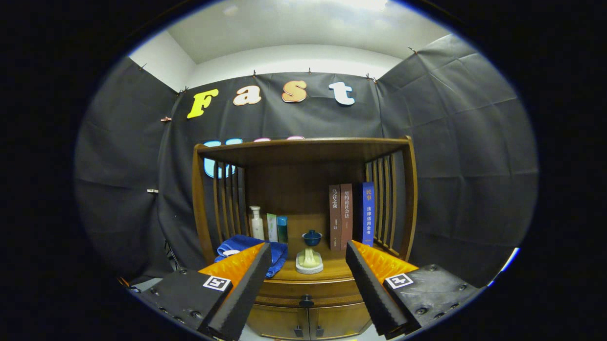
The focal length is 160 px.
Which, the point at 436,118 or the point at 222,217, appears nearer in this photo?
the point at 222,217

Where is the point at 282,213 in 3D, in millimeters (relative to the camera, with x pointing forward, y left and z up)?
(659, 90, -210)

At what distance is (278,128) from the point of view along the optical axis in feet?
3.640

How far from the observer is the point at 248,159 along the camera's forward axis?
0.505 meters

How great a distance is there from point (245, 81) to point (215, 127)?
22.73 inches

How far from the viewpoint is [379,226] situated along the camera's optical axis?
1.593 feet

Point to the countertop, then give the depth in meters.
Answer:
(334,268), 0.356 meters

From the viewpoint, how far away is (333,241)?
47.8 cm

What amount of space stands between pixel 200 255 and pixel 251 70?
1.974 metres

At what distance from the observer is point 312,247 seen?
20.29 inches

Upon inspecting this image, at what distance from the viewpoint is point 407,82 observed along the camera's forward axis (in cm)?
87.3

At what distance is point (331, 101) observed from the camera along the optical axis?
3.850 feet

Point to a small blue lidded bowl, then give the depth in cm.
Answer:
[312, 237], 52.2 cm

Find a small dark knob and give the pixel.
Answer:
[306,301]

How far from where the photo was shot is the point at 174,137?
991mm

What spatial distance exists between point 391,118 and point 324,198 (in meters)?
0.963

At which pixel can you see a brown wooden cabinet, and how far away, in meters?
(304, 192), 0.667 meters

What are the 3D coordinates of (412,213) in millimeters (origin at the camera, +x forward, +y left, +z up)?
(299, -256, -111)

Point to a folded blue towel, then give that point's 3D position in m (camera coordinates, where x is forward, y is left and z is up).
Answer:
(245,244), at (0.411, 0.179, -0.252)

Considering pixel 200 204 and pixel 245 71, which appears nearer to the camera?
pixel 200 204

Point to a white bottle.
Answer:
[256, 223]

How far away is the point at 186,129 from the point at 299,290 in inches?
56.03

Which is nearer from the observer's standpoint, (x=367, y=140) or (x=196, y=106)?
(x=367, y=140)
